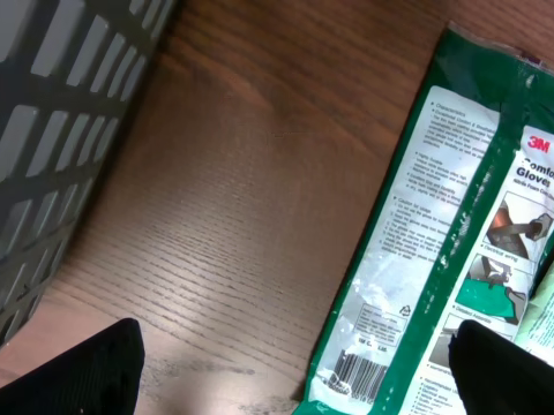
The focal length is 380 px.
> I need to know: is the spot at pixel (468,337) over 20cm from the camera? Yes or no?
No
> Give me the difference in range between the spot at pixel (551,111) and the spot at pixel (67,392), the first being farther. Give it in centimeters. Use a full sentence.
From the viewpoint, the spot at pixel (551,111) is farther than the spot at pixel (67,392) by approximately 18.0cm.
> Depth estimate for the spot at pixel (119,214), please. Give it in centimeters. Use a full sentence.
The spot at pixel (119,214) appears at a camera distance of 26.4cm.
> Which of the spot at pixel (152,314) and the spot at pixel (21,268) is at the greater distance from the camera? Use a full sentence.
Between the spot at pixel (152,314) and the spot at pixel (21,268), the greater distance from the camera belongs to the spot at pixel (152,314).
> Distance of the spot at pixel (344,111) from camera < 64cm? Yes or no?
Yes
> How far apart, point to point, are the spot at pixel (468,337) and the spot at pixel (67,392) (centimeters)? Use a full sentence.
As the crow flies, the spot at pixel (468,337) to the spot at pixel (67,392) is 8.4cm.
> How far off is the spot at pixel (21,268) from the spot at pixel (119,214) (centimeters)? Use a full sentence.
The segment joining the spot at pixel (119,214) and the spot at pixel (21,268) has a length of 9.4cm.
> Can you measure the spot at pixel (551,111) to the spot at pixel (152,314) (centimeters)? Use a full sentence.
The real-world distance between the spot at pixel (551,111) and the spot at pixel (152,314) is approximately 31.5cm.
